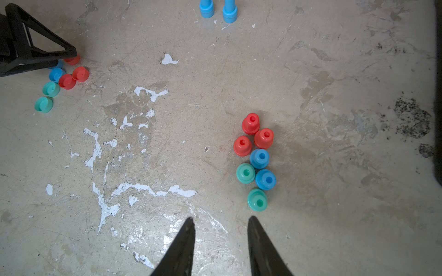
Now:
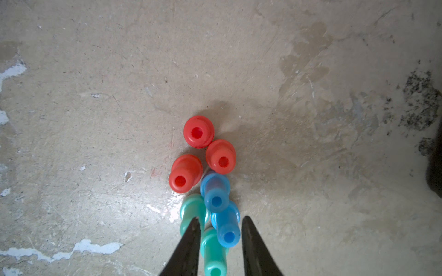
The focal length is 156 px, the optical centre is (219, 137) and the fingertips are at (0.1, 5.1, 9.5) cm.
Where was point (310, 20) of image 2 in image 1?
[318, 70]
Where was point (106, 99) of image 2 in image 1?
[201, 107]
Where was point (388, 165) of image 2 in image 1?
[393, 161]
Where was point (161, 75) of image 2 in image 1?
[231, 96]
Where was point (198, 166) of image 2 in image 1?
[250, 142]
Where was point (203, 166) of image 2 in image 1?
[252, 146]
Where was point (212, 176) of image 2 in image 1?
[258, 150]
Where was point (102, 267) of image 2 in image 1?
[182, 206]
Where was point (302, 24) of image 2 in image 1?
[313, 72]
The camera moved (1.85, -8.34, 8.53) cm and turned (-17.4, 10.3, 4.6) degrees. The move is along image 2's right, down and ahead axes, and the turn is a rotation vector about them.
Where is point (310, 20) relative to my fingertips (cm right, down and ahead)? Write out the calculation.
Same point in image 1: (318, 70)
Lens distortion: small, but non-square pixels can throw off triangulation
Estimated depth ~ 14.5 cm
Right of the camera ~ 8.4 cm
Down from the camera ~ -10.2 cm
Offset = (right, down, depth) - fingertips = (8.4, -10.2, 14.5) - (0.1, 5.1, 9.5) = (8.3, -15.3, 5.0) cm
If I closed now, would that point be between the fingertips? no
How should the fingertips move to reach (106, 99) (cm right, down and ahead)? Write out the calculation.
Same point in image 1: (201, 107)
Lens distortion: small
Corrected for the turn = (201, 107) rotated by (17.4, -10.3, -4.6) degrees = (163, 54)
Disparity in x = 163 - 106 = 57 px
Pixels from centre = 163 - 219 = -56 px
Depth = (focal length * move right - pixels from centre * move ahead) / disparity = (156 * 1.85 - (-56) * 8.53) / 57 = (288.6 - (-477.68)) / 57 = 766.28 / 57 = 13.4 cm
Right of the camera ~ -9.8 cm
Down from the camera ~ -3.1 cm
Offset = (right, down, depth) - fingertips = (-9.8, -3.1, 13.4) - (0.1, 5.1, 9.5) = (-9.9, -8.2, 3.9) cm
If I closed now, would that point be between the fingertips? no
